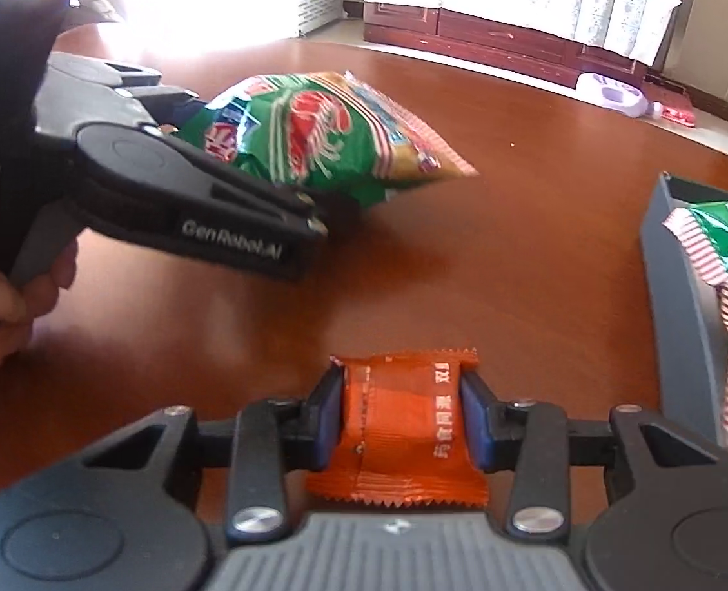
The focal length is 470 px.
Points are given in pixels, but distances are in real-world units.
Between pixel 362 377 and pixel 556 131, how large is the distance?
0.291 metres

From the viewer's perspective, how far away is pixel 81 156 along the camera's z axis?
117mm

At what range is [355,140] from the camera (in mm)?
198

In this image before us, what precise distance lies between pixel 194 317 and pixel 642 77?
182.5cm

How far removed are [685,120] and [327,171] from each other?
1853 mm

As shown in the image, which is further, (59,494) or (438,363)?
(438,363)

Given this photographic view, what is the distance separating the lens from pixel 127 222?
0.421ft

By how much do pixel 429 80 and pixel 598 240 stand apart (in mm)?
231

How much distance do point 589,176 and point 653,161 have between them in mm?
81

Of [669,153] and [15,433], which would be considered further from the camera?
[669,153]

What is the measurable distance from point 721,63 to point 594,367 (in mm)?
2199

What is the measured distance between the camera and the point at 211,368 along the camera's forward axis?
18.6cm

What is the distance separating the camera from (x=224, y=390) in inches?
7.06

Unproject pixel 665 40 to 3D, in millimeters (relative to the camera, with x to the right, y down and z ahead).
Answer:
(1287, -1086, 1545)

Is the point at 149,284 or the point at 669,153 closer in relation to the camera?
the point at 149,284

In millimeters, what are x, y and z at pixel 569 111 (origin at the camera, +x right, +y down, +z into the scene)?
(177, -158, 367)

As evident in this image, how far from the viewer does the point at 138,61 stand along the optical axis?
0.446m

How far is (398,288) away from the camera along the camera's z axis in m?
0.220

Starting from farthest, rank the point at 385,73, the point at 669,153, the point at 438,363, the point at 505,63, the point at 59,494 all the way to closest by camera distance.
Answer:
the point at 505,63
the point at 385,73
the point at 669,153
the point at 438,363
the point at 59,494

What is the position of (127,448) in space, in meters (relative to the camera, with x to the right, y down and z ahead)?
(-0.045, 0.029, 0.080)

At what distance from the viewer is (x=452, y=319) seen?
0.207 m

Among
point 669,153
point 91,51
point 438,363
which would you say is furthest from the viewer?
point 91,51

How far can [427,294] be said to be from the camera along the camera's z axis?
0.715 ft
